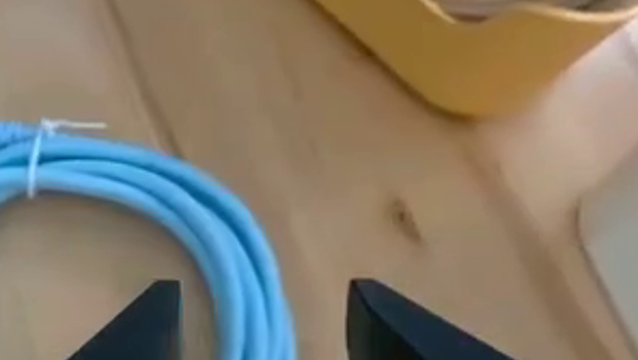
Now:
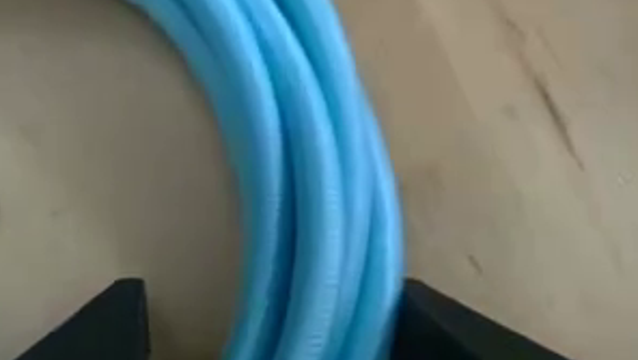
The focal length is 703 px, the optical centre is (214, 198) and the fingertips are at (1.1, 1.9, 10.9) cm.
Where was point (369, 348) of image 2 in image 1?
out of view
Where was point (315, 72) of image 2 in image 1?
[259, 278]
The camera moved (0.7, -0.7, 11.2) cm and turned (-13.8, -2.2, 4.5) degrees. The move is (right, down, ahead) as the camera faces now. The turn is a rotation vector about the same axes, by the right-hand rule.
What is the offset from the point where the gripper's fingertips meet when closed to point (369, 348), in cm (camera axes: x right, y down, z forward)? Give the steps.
Match in image 1: out of view, so can't triangulate
Estimated depth: about 9.0 cm
Right of the camera = (x - centre x) * depth / focal length = (369 - 214) * 9.0 / 703 = 2.0 cm
Down from the camera = (y - centre y) * depth / focal length = (348 - 198) * 9.0 / 703 = 1.9 cm
Offset = (right, down, depth) - fingertips = (2.0, 1.9, 9.0) - (1.1, 1.9, 10.9) = (0.9, 0.0, -1.9) cm
Is that point where the fingertips would close? yes
